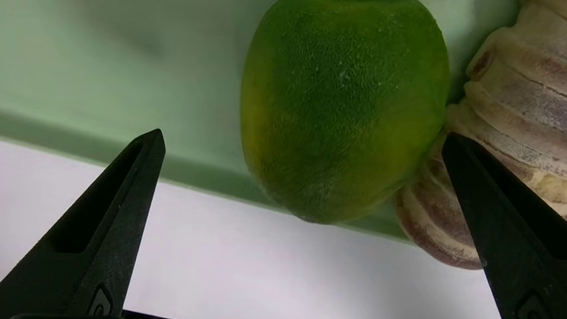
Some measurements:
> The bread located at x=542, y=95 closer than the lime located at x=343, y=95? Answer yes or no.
no
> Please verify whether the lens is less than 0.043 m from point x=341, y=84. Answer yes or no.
no
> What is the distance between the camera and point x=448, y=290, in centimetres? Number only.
23.0
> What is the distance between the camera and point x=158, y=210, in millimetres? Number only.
196
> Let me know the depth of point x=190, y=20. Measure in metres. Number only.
0.136
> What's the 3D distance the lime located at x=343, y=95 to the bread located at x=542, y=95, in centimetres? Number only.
7.1
